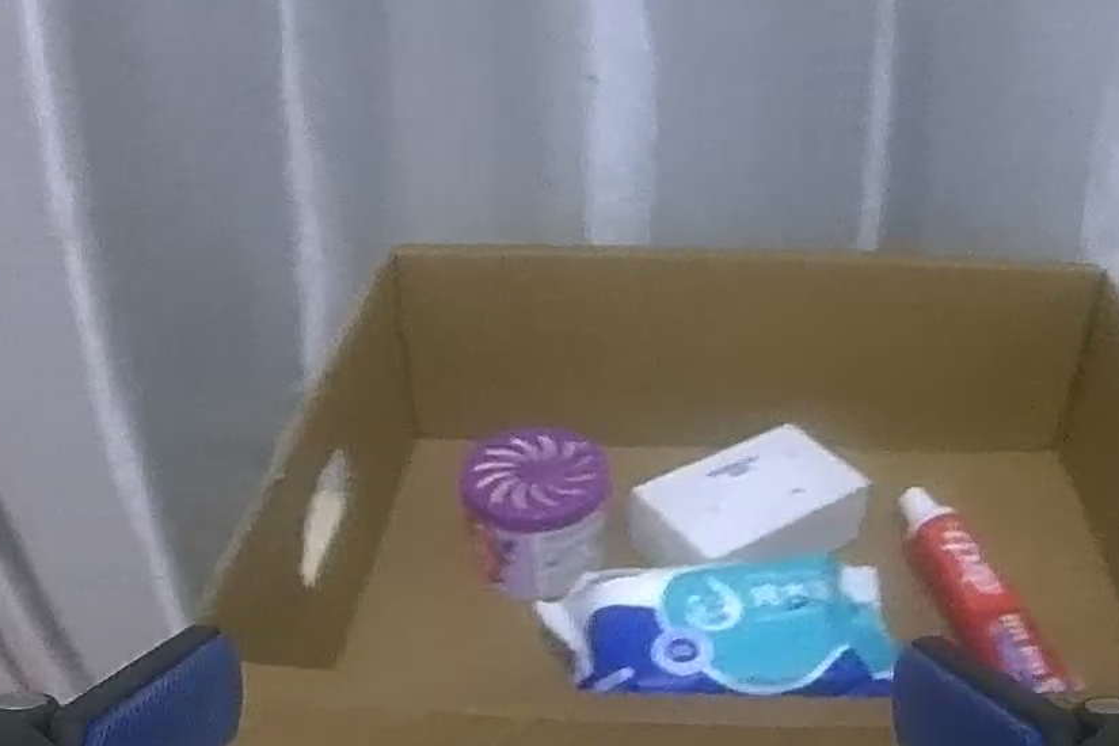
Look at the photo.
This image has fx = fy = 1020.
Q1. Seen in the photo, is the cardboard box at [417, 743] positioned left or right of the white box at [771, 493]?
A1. left

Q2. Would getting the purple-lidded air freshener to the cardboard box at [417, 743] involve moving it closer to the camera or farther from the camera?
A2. closer

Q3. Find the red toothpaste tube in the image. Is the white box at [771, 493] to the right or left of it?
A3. left

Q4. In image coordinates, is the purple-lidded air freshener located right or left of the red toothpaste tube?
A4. left

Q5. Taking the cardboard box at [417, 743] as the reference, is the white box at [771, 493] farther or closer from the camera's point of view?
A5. farther

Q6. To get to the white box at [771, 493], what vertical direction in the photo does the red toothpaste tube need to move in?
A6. up

